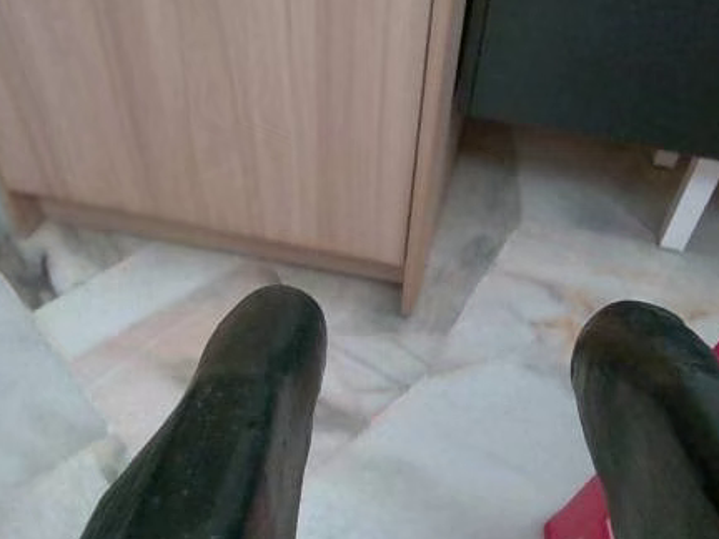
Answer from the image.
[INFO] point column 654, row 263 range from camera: 1.011 metres
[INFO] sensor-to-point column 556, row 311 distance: 0.927 metres
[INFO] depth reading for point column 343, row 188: 0.793 metres
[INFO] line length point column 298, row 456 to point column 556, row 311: 0.885 metres
